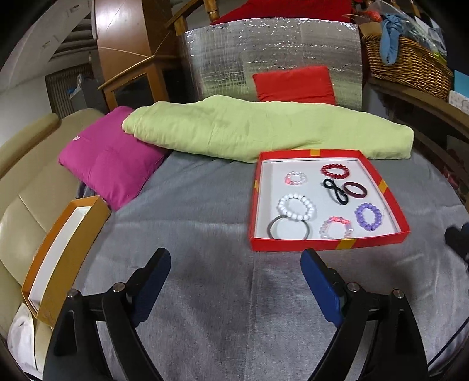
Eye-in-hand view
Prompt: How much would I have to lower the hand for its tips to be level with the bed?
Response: 0.115 m.

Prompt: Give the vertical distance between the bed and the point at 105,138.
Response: 0.162 m.

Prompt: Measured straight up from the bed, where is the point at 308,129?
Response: 0.062 m.

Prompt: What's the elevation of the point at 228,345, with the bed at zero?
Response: 0.000 m.

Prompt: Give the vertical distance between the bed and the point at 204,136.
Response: 0.083 m.

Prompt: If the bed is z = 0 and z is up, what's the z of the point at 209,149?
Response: 0.049 m.

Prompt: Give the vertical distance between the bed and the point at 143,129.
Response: 0.142 m.

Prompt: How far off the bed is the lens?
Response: 0.225 m.

